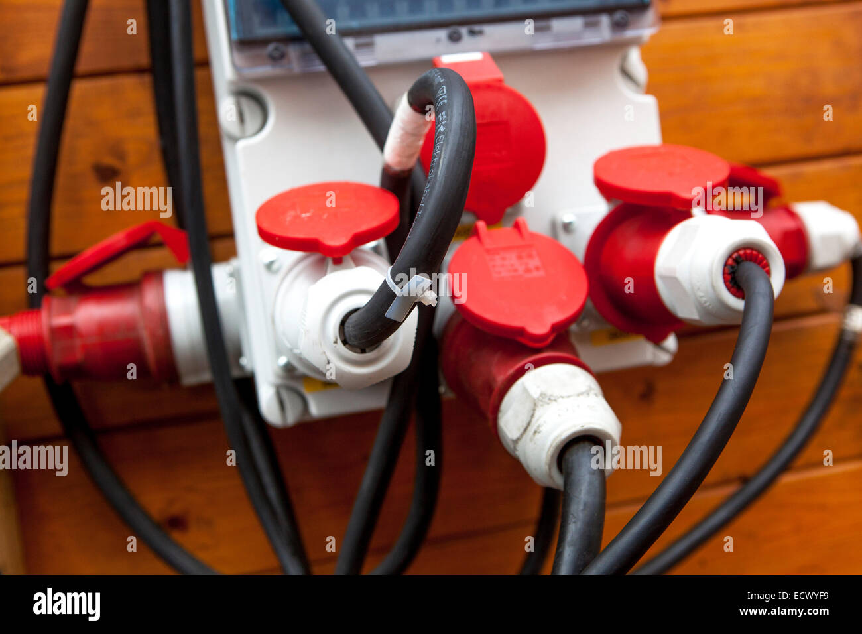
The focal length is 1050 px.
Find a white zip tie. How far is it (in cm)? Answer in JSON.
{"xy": [408, 296], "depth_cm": 44.0}
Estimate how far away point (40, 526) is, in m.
0.673
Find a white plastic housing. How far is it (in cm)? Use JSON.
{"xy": [325, 316], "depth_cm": 48.0}
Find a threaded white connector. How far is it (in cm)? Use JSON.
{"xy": [705, 266], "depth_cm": 49.3}
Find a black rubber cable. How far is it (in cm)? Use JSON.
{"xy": [703, 436], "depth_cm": 46.5}
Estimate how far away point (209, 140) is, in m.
0.683
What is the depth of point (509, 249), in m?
0.551
